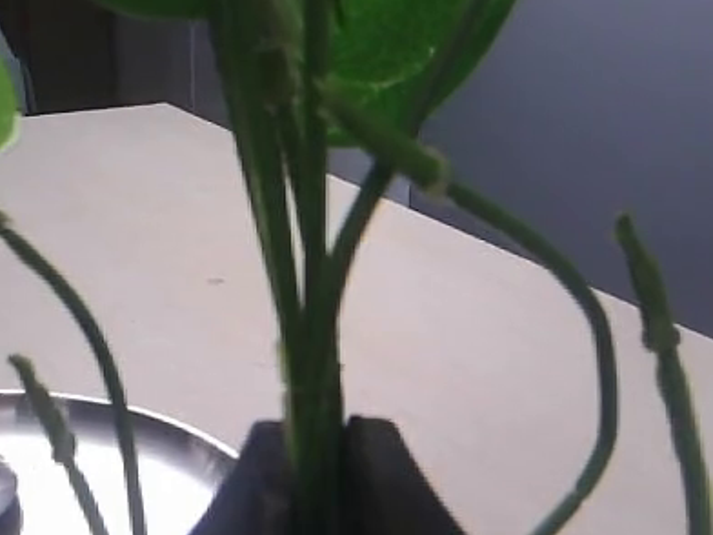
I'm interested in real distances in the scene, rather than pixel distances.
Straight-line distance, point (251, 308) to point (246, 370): 64 mm.
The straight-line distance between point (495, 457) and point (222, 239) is 259 mm.
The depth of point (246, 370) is 429 mm.
